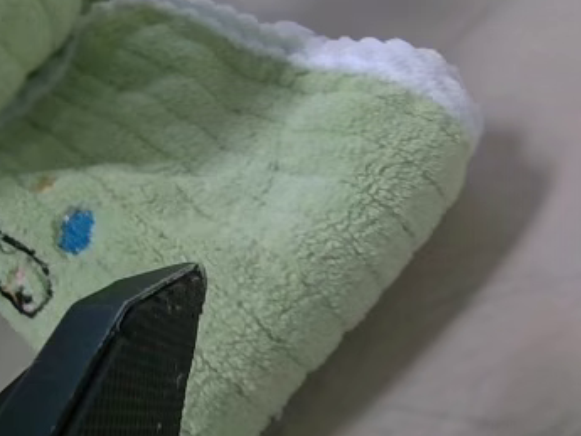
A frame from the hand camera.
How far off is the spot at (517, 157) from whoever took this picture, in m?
0.166 metres

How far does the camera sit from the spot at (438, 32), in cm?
20.9 centimetres

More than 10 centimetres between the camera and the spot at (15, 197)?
yep

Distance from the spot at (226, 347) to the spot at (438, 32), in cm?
12.7 centimetres

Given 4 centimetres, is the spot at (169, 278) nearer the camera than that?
nope

